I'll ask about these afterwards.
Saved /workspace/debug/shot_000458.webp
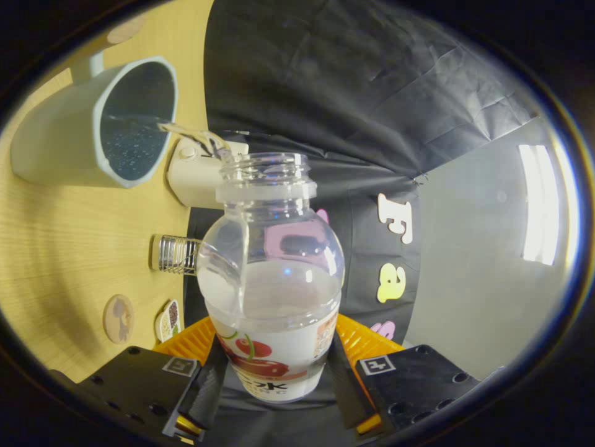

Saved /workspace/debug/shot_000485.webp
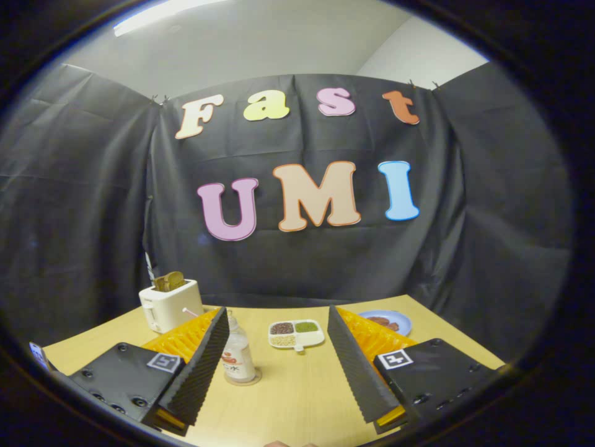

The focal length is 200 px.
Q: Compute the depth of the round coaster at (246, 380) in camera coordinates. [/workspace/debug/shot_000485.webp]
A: 28.7 cm
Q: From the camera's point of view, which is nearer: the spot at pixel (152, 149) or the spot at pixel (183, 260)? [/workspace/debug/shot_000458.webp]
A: the spot at pixel (152, 149)
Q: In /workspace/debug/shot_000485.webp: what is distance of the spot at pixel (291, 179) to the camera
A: 84.0 cm
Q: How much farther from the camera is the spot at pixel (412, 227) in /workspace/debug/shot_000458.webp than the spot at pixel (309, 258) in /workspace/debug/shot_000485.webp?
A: 42.7 cm
